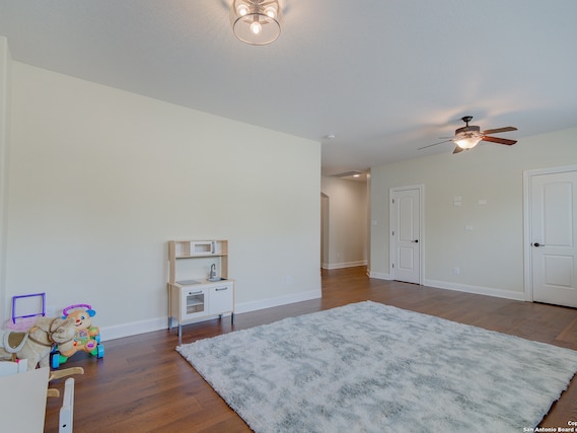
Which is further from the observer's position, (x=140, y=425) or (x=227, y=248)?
(x=227, y=248)

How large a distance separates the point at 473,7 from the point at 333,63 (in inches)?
44.2

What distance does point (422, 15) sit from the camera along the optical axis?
216cm

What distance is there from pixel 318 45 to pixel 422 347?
303 cm

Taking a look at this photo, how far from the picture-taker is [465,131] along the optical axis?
4.03 meters

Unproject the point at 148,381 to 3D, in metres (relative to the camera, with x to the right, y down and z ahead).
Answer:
(-1.13, 1.33, 2.36)

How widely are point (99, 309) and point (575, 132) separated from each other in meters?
7.01

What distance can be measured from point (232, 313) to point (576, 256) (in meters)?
5.28

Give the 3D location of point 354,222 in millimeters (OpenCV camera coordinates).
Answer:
(2082, 192, 9339)

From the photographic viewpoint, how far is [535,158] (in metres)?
4.97

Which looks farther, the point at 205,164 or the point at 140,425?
the point at 205,164

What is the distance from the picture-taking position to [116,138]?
331 centimetres

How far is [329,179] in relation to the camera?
8.71m

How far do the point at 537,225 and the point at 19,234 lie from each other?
7.06m

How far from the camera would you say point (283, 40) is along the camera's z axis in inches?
95.6

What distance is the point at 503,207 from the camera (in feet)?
17.4

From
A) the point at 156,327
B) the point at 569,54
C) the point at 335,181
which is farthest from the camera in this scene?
the point at 335,181

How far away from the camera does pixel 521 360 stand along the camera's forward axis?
272 cm

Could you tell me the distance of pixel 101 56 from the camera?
267 centimetres

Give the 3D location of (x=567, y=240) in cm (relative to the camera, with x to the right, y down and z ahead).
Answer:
(439, 38, 468)

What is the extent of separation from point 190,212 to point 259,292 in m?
1.61

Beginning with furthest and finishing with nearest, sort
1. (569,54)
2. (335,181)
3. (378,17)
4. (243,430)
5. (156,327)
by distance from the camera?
(335,181) > (156,327) > (569,54) > (378,17) > (243,430)

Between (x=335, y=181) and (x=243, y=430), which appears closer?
(x=243, y=430)
